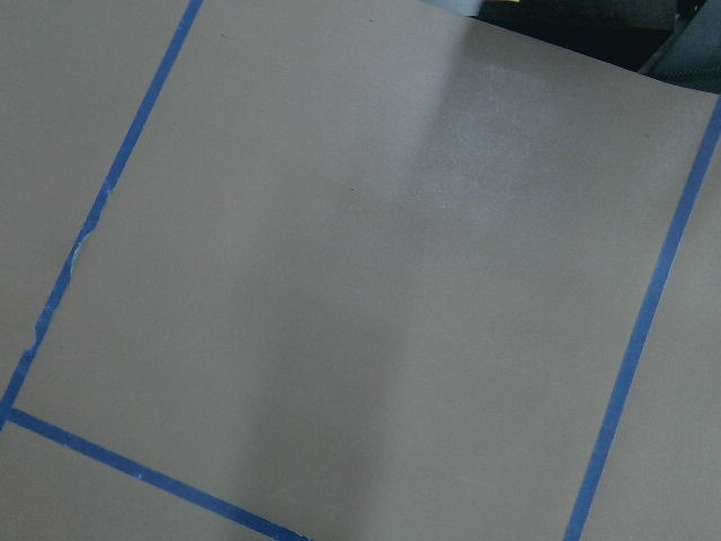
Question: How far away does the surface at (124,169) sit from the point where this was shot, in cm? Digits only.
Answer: 39.9

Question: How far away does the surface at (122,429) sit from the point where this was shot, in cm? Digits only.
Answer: 37.2

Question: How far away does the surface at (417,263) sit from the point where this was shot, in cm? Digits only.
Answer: 38.0

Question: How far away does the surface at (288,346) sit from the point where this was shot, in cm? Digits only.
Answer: 37.6

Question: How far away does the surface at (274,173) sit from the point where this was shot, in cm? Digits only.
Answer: 39.4

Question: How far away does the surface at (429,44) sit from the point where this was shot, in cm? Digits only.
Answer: 40.2

